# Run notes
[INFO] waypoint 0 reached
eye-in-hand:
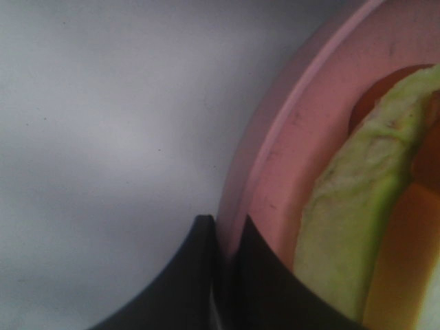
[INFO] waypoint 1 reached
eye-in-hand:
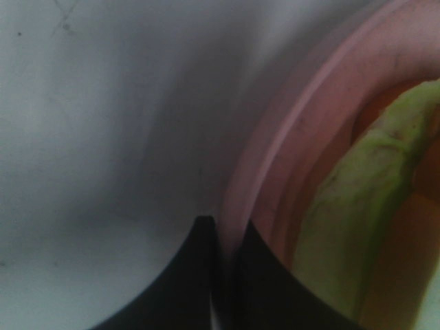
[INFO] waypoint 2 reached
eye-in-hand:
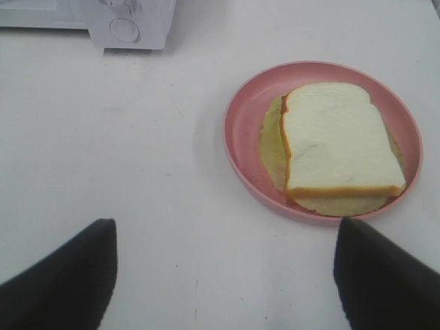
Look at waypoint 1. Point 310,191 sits 12 centimeters from the camera.
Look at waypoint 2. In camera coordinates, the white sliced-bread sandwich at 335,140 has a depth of 36 centimeters.
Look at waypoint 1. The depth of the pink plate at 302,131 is 12 centimeters.
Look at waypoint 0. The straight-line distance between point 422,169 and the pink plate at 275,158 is 5 centimeters.
